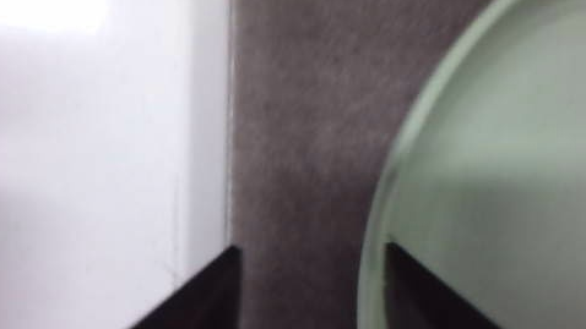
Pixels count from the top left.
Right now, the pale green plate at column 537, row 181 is 0.113 meters from the gripper tips.
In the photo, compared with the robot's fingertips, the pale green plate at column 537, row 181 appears higher.
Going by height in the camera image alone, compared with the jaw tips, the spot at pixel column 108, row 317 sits lower.
